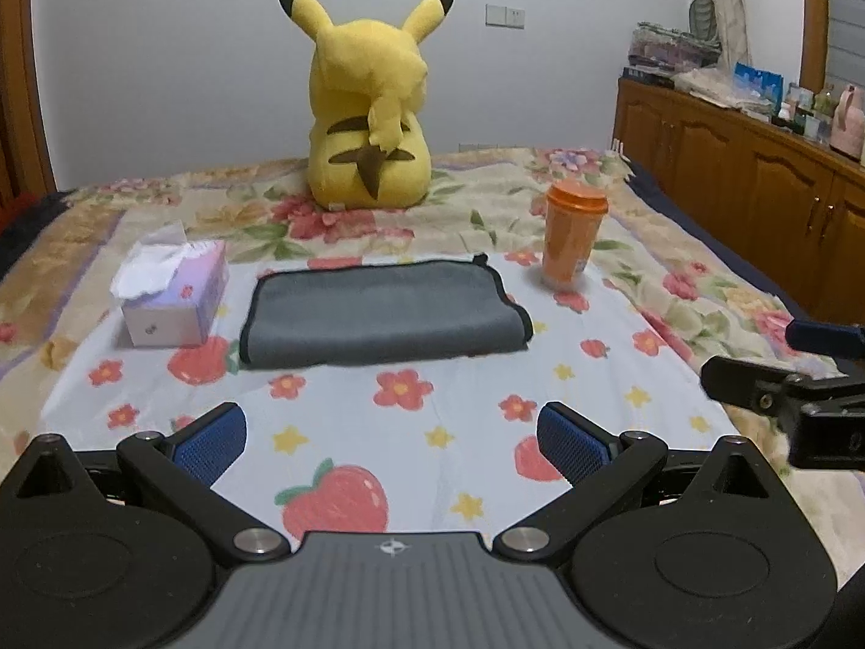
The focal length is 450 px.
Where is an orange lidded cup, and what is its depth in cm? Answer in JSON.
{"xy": [574, 234], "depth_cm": 52.8}
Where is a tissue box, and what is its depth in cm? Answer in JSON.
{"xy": [175, 295], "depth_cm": 43.5}
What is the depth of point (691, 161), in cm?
139.0
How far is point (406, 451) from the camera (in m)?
0.354
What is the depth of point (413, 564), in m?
0.055
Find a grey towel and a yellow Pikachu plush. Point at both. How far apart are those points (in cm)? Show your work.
Grey towel: at (382, 316), depth: about 49.0 cm
Yellow Pikachu plush: at (373, 106), depth: about 71.8 cm
Difference in the image plane: about 34.8 cm
Depth difference = 71.8 - 49.0 = 22.8 cm
Distance = sqrt(difference in the image plane^2 + depth difference^2) = sqrt(34.8^2 + 22.8^2) = 41.6 cm
